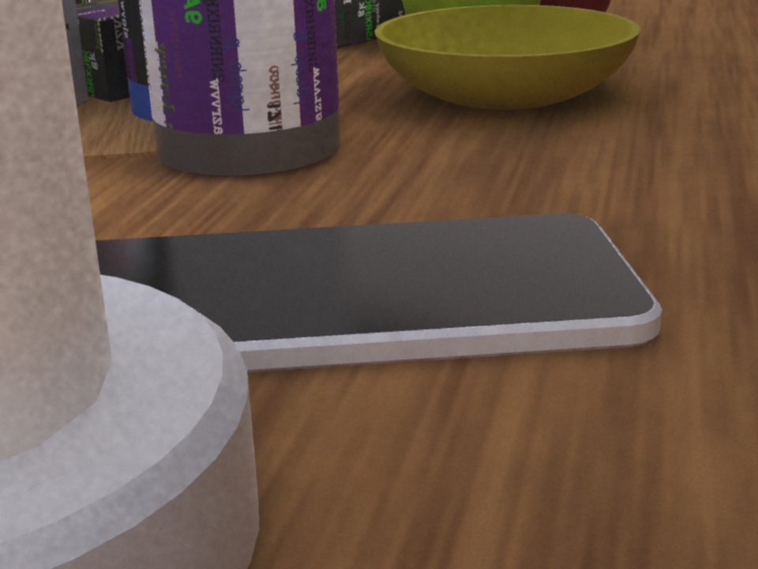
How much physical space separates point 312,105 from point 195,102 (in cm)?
4.1

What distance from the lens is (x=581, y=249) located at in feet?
1.009

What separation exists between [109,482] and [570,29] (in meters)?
0.409

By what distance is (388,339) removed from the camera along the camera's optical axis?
10.37 inches

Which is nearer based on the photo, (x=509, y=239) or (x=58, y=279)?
(x=58, y=279)

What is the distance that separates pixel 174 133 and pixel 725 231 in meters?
0.190

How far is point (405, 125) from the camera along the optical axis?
0.457 metres

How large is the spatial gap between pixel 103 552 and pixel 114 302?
7.3 cm

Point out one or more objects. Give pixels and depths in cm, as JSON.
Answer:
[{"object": "phone", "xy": [400, 289], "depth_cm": 28.6}]

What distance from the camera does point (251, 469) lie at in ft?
0.638

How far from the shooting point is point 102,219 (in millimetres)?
365

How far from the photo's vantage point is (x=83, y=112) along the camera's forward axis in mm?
483

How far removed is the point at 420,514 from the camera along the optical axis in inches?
8.31

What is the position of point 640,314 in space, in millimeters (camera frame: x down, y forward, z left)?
(7, 269, -63)

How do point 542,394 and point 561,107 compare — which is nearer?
point 542,394

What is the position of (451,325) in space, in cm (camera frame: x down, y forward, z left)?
(1.0, 26.6, -1.7)

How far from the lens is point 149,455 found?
0.549 feet

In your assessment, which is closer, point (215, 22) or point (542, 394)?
point (542, 394)
